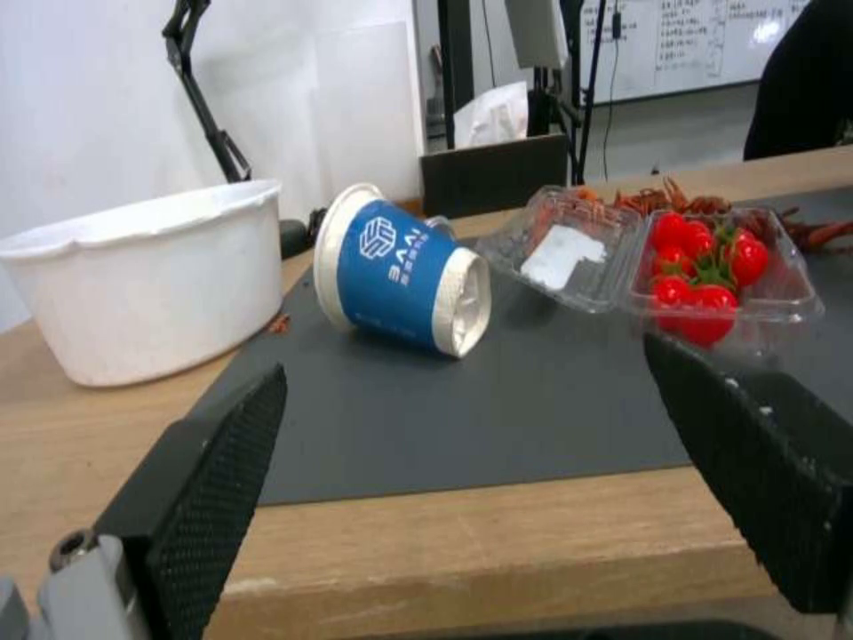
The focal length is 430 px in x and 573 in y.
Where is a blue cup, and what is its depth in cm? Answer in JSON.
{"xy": [399, 272], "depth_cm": 29.6}
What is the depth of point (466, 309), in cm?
31.2
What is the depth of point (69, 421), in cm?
31.3
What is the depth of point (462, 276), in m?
0.282
